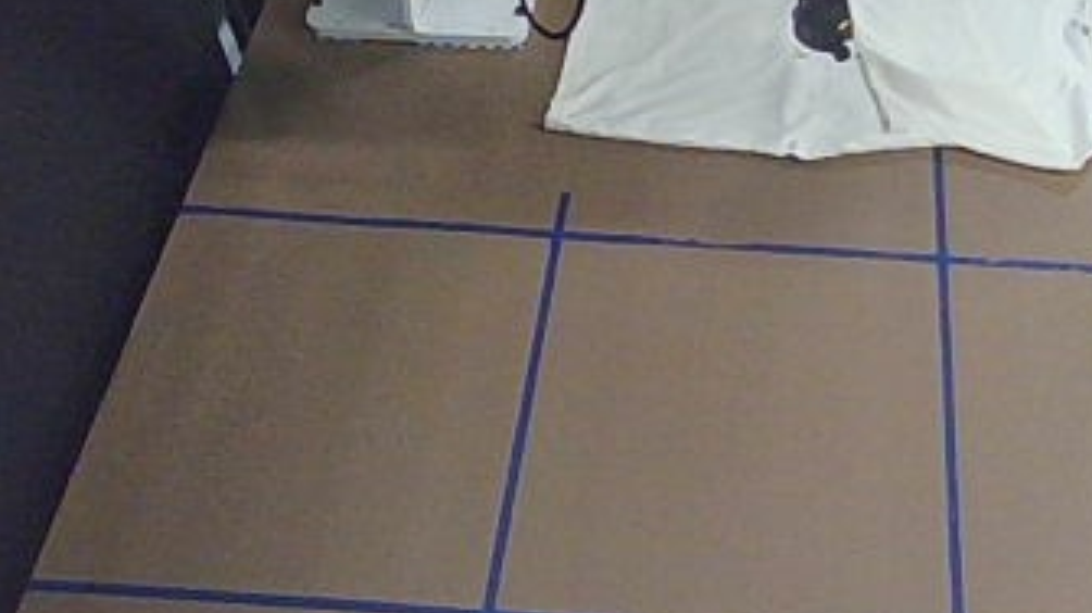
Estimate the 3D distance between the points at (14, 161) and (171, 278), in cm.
21.6
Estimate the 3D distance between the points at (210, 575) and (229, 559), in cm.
2.0
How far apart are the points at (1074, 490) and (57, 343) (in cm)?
95.1
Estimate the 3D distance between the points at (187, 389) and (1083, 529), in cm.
84.2
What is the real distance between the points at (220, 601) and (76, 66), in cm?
51.2
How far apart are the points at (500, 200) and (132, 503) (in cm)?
45.4
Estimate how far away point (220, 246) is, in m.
1.238
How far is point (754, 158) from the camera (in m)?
1.314
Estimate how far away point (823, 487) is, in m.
1.090
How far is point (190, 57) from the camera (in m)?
1.363
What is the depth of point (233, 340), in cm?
118.0
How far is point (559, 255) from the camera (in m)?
1.238
